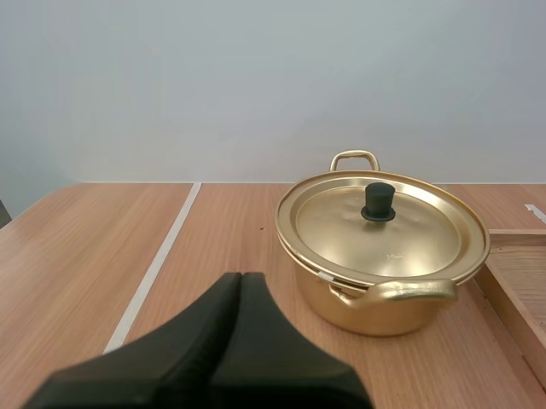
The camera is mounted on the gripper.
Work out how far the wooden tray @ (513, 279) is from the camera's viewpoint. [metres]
0.303 m
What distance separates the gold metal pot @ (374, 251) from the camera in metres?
0.243 m
